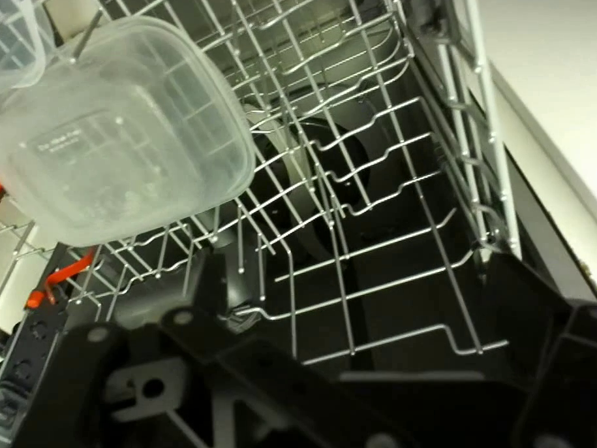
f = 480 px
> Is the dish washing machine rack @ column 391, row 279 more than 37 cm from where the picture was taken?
yes
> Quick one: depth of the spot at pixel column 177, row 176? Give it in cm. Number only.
33.6
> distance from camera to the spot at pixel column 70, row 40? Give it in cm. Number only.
36.3
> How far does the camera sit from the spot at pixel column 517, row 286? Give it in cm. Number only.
14.2
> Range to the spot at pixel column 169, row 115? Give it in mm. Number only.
317
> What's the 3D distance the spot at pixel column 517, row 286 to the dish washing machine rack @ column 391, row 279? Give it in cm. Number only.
32.5
